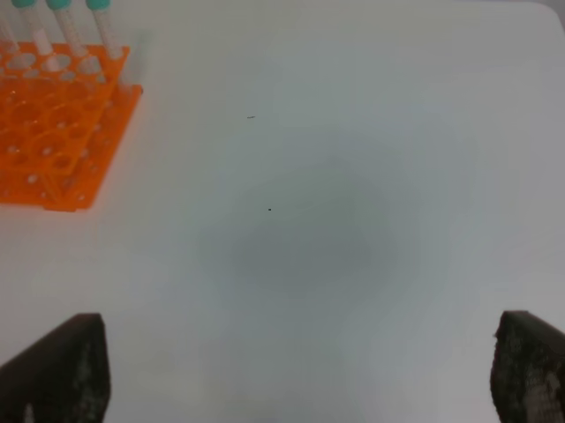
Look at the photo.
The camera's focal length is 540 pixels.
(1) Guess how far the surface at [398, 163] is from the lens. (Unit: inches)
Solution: It's 19.3 in away.
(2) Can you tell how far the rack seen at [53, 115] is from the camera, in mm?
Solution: The depth is 447 mm.
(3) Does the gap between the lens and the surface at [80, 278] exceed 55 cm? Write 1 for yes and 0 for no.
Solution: 0
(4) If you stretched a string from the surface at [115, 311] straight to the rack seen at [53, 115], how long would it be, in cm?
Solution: Roughly 17.3 cm in a straight line.
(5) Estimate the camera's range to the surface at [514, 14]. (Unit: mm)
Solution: It's roughly 635 mm from the lens.
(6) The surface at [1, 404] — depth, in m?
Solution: Depth: 0.081 m.
